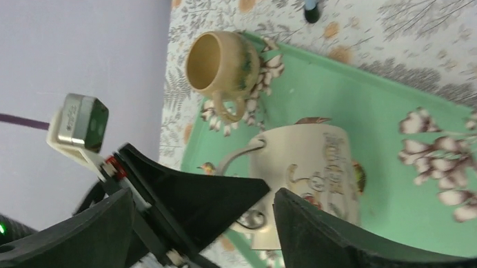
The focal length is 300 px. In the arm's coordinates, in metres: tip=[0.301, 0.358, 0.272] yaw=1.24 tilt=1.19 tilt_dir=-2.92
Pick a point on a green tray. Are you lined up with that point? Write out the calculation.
Green tray: at (428, 194)
Spot straight below the gripper: (405, 180)
Offset right in the image ≈ 0.019 m
Offset up in the image ≈ -0.013 m
Image right, in the arm's axes = (cos(yaw), sin(yaw)) = (cos(1.24), sin(1.24)) = (0.325, 0.946)
Image up, in the arm's axes = (-sin(yaw), cos(yaw)) = (-0.946, 0.325)
Move = offset right × image right + offset up × image up = 0.019 × (0.325, 0.946) + (-0.013) × (-0.946, 0.325) = (0.018, 0.014) m
Target = tip + move = (0.301, 0.358) + (0.018, 0.014) = (0.319, 0.372) m
Distance to move = √(0.018² + 0.014²) = 0.023 m
Lined up (within 0.02 m)? 0.023 ≥ 0.02, so no
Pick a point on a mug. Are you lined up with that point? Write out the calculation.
Mug: at (222, 55)
Spot straight below the gripper: (405, 180)
Offset right in the image ≈ -0.174 m
Offset up in the image ≈ 0.163 m
Image right, in the arm's axes = (cos(yaw), sin(yaw)) = (cos(1.24), sin(1.24)) = (0.325, 0.946)
Image up, in the arm's axes = (-sin(yaw), cos(yaw)) = (-0.946, 0.325)
Move = offset right × image right + offset up × image up = -0.174 × (0.325, 0.946) + 0.163 × (-0.946, 0.325) = (-0.211, -0.112) m
Target = tip + move = (0.301, 0.358) + (-0.211, -0.112) = (0.090, 0.246) m
Distance to move = √((-0.211)² + (-0.112)²) = 0.239 m
Lined up (within 0.02 m)? 0.239 ≥ 0.02, so no
